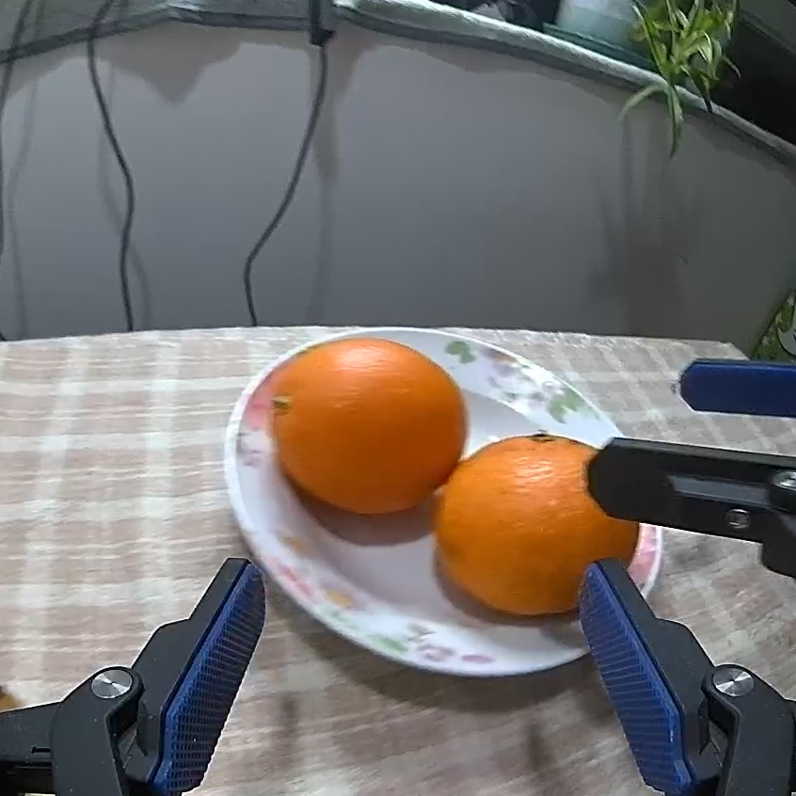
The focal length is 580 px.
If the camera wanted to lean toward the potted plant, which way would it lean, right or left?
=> Right
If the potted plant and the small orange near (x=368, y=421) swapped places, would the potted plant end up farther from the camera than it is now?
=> No
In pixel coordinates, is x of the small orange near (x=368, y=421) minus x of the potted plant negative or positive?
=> Negative
